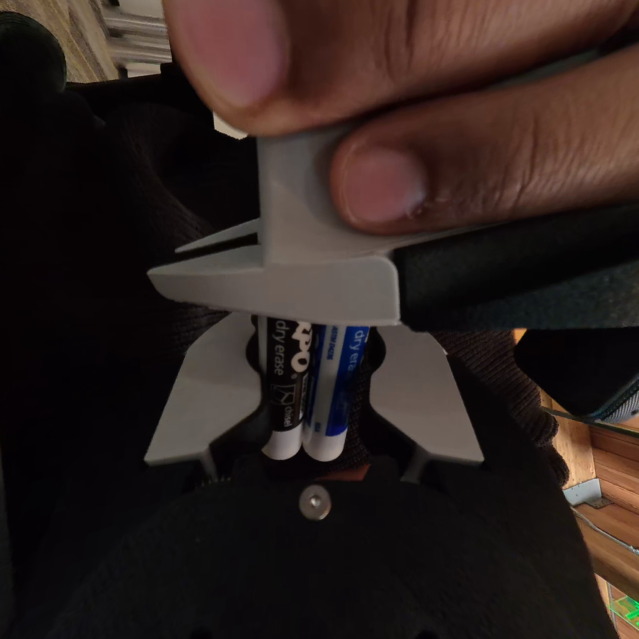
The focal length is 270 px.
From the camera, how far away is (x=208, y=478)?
2.52 inches

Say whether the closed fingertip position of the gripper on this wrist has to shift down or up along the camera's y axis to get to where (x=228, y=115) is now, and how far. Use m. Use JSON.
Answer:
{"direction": "up", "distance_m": 0.016}

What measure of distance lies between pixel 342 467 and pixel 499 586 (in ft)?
0.50

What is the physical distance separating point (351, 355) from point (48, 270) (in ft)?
0.45

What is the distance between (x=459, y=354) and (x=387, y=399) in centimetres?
16.7

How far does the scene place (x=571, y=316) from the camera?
41 millimetres

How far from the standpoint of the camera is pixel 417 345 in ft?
0.31

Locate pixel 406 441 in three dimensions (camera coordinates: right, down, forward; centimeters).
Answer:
(2.1, 2.9, 6.5)

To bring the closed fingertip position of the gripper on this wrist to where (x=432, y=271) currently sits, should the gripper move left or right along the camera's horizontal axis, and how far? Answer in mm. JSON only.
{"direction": "right", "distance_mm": 19}

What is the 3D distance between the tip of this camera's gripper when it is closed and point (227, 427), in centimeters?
8.8

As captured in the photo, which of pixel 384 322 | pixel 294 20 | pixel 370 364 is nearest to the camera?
pixel 294 20

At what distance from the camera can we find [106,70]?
179.0 centimetres

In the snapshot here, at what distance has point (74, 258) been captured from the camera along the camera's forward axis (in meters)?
0.12

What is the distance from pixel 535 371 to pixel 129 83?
421 mm

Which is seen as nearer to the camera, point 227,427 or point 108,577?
point 108,577

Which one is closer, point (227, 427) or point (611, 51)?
point (611, 51)

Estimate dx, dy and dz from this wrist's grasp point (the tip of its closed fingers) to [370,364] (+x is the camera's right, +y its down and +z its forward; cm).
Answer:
(2.2, 2.7, -3.4)

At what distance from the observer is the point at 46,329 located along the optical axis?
11.0 centimetres

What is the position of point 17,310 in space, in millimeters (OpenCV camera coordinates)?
(-121, -4, 107)

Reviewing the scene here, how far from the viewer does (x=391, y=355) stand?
0.297 feet

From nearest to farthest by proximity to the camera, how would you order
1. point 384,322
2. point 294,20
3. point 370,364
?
point 294,20 < point 384,322 < point 370,364

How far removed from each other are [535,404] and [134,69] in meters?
2.90

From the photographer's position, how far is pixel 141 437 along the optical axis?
0.213 feet

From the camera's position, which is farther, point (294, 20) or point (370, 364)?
point (370, 364)

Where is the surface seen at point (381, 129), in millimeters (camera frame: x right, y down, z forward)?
(8, -25, 36)

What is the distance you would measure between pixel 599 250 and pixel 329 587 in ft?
0.21

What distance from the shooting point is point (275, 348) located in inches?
3.16
